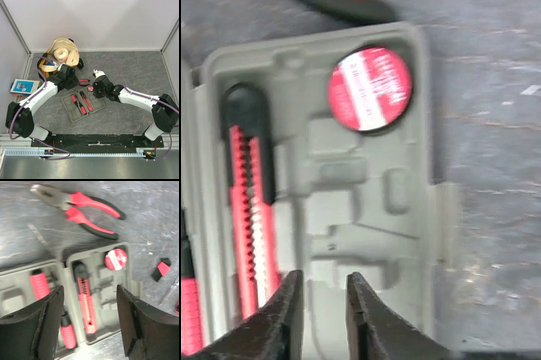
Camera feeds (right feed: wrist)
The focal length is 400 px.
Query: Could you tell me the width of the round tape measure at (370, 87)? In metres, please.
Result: 0.044 m
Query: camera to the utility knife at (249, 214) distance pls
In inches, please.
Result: 9.2 in
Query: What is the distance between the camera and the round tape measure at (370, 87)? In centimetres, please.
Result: 20.6 cm
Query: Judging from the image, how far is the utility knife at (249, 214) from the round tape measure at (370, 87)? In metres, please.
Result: 0.096 m
